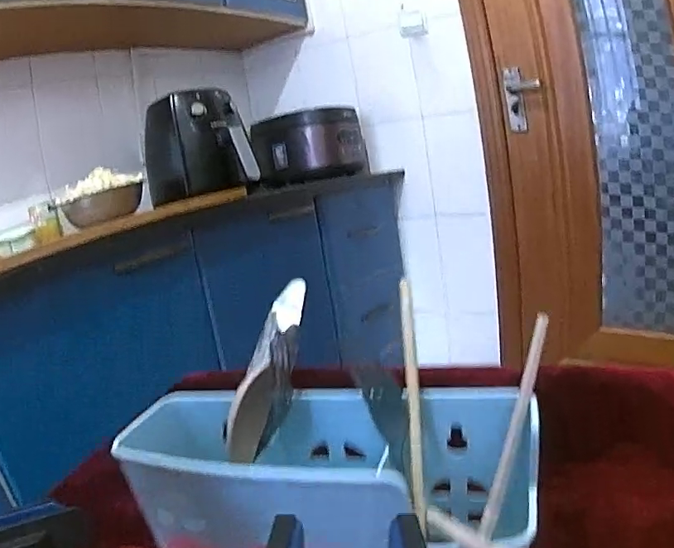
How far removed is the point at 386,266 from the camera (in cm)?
147.2

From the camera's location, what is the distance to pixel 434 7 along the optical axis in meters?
1.305

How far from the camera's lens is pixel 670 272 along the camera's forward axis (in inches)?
44.58

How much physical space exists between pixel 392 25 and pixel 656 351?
1177 mm

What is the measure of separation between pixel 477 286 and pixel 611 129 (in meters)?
0.610

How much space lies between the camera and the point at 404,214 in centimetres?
152.8

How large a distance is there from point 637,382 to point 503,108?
1048 millimetres

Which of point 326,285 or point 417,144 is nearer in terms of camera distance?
point 326,285

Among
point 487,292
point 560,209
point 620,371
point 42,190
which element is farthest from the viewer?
point 487,292

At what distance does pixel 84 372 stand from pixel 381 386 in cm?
63.1

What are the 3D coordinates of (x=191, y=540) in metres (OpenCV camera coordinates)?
(-0.070, 0.122, 0.208)

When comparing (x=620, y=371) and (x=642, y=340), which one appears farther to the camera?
(x=642, y=340)

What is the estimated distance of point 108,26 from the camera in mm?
1080

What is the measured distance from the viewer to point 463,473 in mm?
223

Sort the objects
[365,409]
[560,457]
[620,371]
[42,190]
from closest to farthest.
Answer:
[365,409] → [560,457] → [620,371] → [42,190]

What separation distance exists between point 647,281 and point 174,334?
3.782 ft

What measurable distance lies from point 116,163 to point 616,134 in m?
1.308

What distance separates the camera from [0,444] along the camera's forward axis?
57.0 cm

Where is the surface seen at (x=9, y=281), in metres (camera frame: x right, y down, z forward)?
(-0.453, -0.017, 0.607)

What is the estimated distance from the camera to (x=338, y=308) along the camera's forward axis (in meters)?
1.270

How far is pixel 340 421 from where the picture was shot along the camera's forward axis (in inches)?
9.37

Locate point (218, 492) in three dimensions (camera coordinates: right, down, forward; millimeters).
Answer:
(-50, 89, 192)
